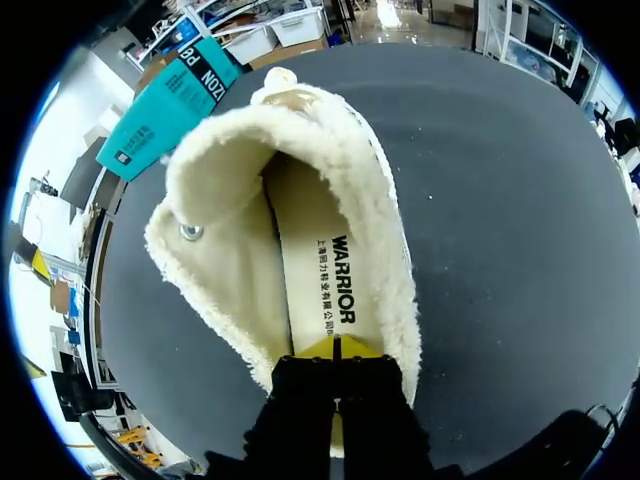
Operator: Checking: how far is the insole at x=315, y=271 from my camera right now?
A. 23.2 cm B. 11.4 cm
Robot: B
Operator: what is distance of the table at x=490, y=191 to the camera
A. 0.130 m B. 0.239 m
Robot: A
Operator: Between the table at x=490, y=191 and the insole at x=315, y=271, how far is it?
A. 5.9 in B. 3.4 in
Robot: A
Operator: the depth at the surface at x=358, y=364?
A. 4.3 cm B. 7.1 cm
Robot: B
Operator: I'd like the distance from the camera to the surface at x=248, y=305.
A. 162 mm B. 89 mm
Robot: B
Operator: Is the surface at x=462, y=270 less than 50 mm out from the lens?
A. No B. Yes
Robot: A
